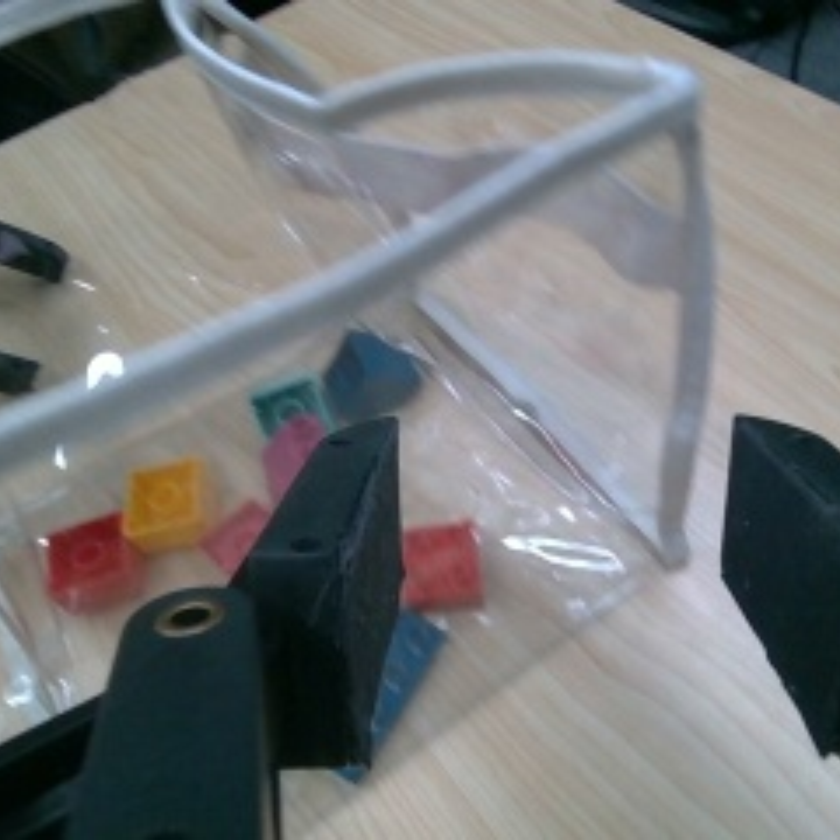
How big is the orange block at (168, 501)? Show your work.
Actual size: about 3.7 cm
Edges: (168, 463), (168, 547)
Apparent size = 547 - 463 = 84 px
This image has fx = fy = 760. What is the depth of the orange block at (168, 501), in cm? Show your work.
Depth = focal length * actual size / apparent size = 760 * 3.7 / 84 = 33.5 cm
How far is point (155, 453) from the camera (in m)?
0.36
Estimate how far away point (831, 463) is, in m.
0.09
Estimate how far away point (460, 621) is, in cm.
30.8
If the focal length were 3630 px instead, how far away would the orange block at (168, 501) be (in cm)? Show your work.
Depth = focal length * actual size / apparent size = 3630 * 3.7 / 84 = 159.9 cm
